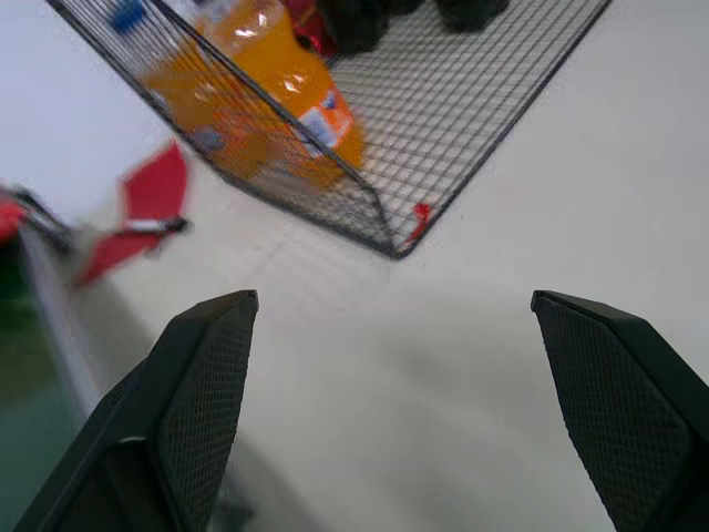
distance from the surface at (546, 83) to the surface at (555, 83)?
5 millimeters.
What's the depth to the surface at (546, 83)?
285 millimeters.
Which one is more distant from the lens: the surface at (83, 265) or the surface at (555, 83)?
The surface at (83, 265).
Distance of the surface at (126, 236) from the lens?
485 millimeters.
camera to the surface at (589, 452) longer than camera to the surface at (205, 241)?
No.
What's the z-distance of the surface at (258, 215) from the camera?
372 millimeters.
